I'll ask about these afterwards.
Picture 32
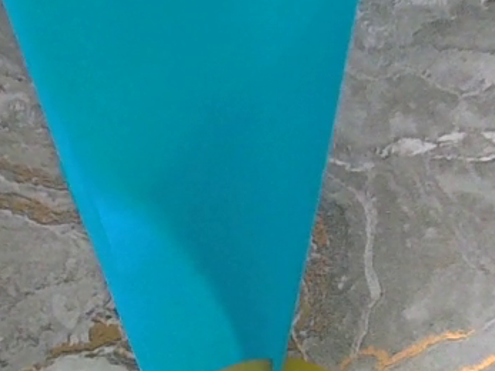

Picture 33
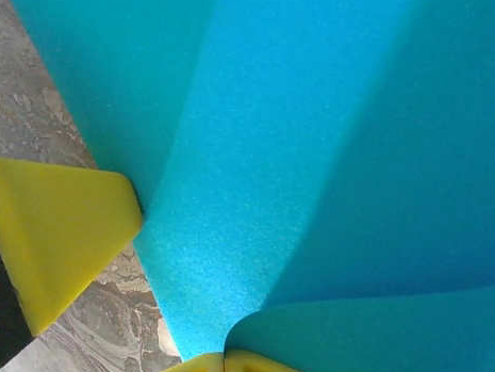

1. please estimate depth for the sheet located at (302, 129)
Approx. 2.8 inches.
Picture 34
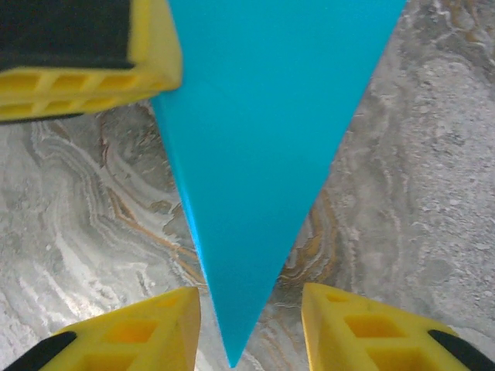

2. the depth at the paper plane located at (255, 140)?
Approx. 5.1 inches.
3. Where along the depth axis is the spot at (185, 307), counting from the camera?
Approx. 3.0 inches.
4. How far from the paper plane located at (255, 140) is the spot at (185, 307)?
Approx. 3.0 inches.
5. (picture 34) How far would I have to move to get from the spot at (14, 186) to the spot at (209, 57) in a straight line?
Approx. 4.5 inches.
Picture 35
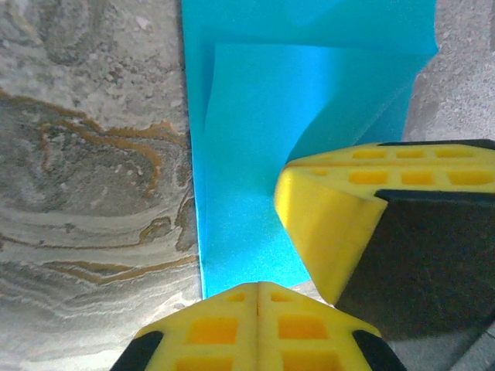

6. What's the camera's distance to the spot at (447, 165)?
Approx. 3.2 inches.
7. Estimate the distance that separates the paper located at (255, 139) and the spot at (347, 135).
Approx. 1.6 inches.
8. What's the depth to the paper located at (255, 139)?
Approx. 3.7 inches.
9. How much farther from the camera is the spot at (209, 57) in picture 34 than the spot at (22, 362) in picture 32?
0.9 inches.
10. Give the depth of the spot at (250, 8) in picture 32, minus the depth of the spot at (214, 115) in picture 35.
0.8 inches.
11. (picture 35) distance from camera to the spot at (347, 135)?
Approx. 4.5 inches.
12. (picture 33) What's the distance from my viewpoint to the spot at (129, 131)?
Approx. 3.9 inches.
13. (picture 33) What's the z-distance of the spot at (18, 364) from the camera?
Approx. 8.2 inches.
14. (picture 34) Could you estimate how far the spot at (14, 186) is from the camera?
Approx. 5.8 inches.
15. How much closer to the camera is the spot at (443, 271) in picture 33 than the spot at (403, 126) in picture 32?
1.7 inches.
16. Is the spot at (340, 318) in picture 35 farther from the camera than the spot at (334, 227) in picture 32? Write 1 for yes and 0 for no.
0
